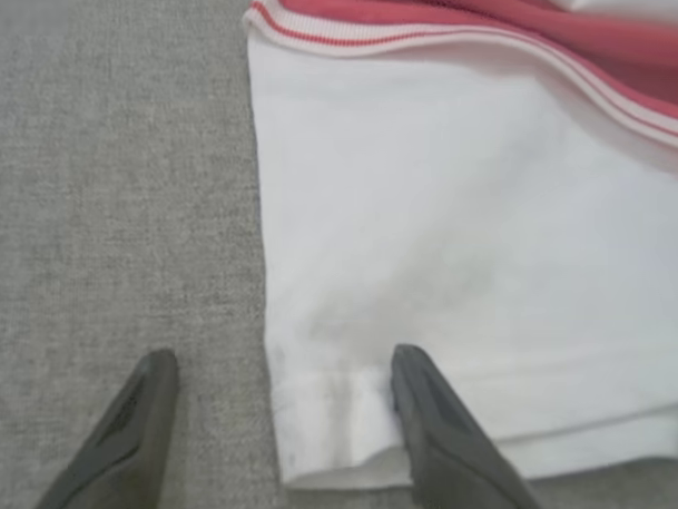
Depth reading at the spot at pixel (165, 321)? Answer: From where the picture was taken, the spot at pixel (165, 321) is about 10.0 cm away.
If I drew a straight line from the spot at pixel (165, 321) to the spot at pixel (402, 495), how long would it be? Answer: Measured point to point, the spot at pixel (165, 321) and the spot at pixel (402, 495) are 5.3 cm apart.
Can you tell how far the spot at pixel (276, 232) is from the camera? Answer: Looking through the camera, the spot at pixel (276, 232) is about 11.7 cm away.
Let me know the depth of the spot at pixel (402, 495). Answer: From the viewpoint of this photo, the spot at pixel (402, 495) is 8.9 cm away.
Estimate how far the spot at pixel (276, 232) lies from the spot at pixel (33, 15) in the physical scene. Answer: The 3D distance between the spot at pixel (33, 15) and the spot at pixel (276, 232) comes to 10.4 cm.
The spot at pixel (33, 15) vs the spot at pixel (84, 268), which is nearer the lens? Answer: Of the spot at pixel (84, 268) and the spot at pixel (33, 15), the one nearer the lens is the spot at pixel (84, 268).
